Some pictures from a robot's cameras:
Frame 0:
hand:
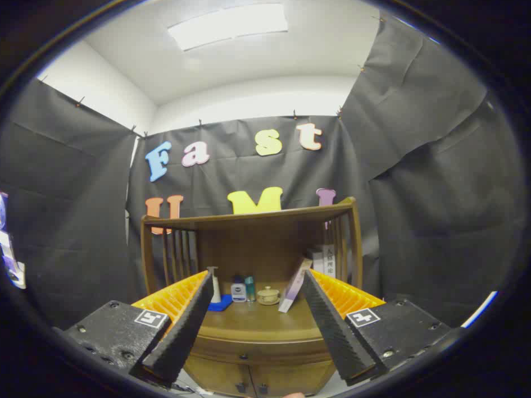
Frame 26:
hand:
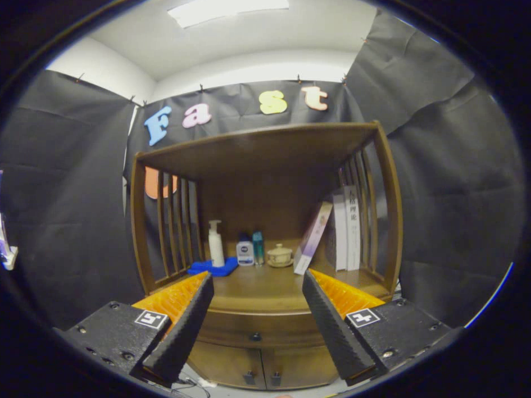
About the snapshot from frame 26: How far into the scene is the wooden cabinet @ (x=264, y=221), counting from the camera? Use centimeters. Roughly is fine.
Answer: 65 centimeters
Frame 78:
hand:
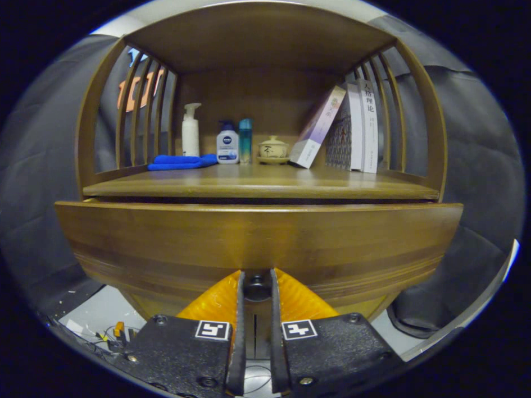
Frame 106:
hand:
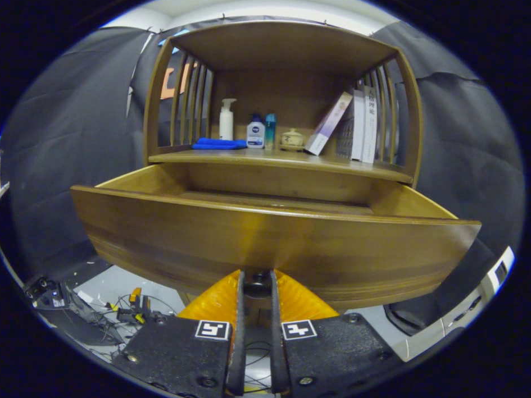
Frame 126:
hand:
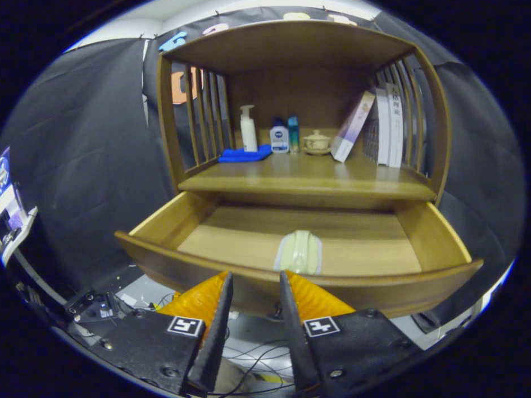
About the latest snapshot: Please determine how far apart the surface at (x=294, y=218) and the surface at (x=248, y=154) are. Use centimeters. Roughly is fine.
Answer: 25 centimeters
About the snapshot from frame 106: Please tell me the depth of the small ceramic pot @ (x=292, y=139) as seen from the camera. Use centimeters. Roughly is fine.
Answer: 53 centimeters
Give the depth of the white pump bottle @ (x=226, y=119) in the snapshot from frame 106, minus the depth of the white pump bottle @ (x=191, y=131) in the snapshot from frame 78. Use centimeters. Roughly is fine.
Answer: 12 centimeters
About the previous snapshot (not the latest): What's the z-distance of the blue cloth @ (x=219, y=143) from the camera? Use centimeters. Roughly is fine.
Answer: 50 centimeters
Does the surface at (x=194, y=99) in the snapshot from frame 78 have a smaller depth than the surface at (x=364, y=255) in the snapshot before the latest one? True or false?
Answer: False
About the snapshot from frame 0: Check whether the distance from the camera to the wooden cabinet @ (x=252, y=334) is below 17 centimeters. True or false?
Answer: False
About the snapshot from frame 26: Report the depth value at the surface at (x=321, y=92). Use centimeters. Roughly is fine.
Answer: 115 centimeters
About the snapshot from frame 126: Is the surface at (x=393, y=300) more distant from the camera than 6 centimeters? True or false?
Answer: True
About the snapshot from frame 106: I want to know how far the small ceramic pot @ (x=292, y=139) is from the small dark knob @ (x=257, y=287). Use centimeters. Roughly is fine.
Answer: 51 centimeters
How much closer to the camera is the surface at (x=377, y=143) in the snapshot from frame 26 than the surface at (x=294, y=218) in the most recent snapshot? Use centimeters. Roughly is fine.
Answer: 10 centimeters
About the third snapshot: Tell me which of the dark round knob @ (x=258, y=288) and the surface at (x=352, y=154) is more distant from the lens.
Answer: The surface at (x=352, y=154)
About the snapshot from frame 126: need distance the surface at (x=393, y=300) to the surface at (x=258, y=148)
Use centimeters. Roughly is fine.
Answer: 60 centimeters
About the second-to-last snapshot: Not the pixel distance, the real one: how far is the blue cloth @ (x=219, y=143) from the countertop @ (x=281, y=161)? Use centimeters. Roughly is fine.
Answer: 27 centimeters
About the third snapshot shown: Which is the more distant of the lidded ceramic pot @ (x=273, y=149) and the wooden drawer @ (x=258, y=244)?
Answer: The lidded ceramic pot
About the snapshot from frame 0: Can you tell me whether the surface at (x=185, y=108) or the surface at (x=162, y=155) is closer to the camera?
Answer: The surface at (x=162, y=155)
